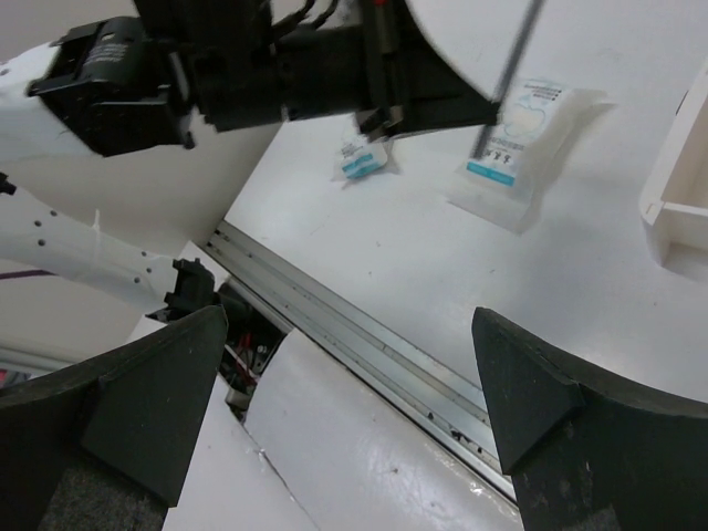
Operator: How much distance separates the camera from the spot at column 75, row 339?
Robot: 31 in.
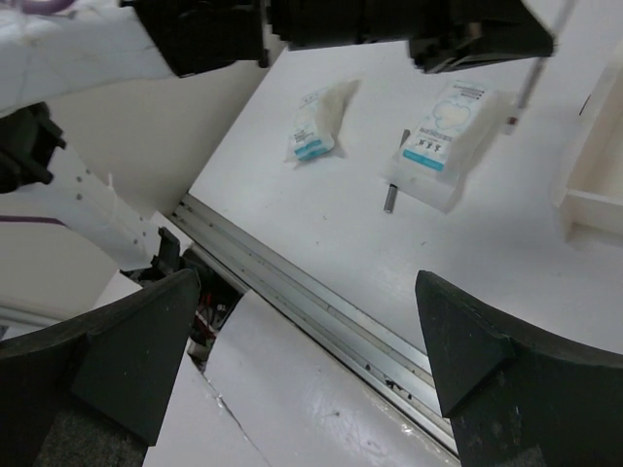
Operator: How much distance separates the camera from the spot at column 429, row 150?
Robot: 18 in.
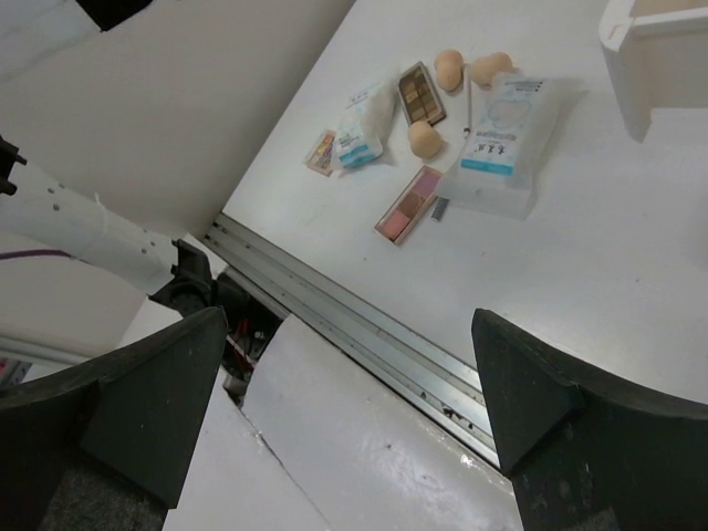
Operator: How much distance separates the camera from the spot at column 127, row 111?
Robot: 29 in.
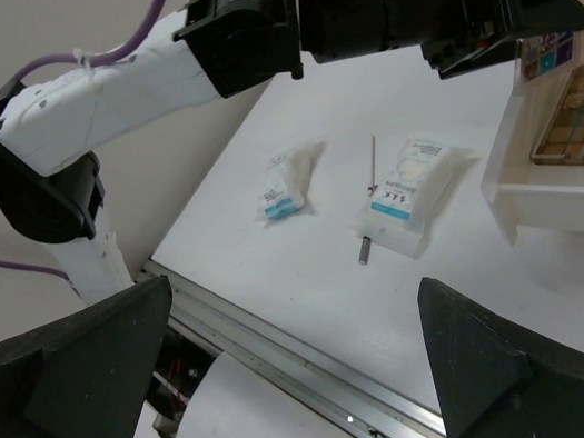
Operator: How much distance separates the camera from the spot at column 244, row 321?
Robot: 26 in.
